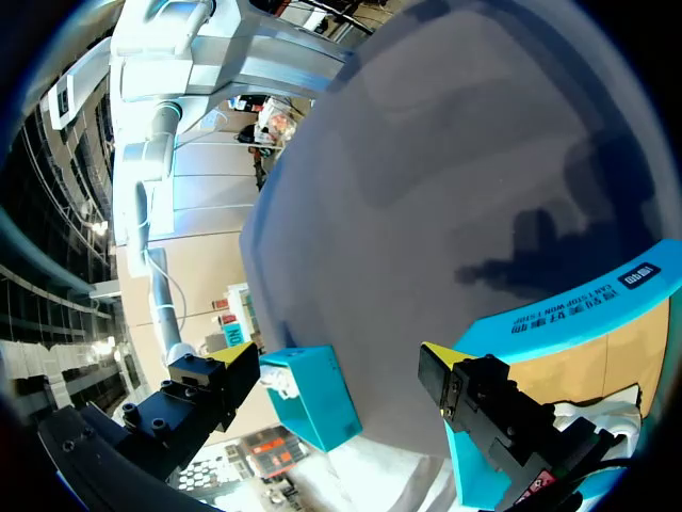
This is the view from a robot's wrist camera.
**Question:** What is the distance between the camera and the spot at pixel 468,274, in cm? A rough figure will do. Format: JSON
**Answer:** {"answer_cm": 30}

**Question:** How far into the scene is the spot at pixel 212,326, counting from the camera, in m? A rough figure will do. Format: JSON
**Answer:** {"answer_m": 2.01}

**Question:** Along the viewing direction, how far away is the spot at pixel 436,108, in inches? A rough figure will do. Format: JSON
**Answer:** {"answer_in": 11}

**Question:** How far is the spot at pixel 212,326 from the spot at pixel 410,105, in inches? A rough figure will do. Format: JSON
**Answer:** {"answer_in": 96}

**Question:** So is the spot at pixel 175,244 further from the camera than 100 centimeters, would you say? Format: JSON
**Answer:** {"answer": true}

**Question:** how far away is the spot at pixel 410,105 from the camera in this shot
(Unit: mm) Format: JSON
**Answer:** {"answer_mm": 319}

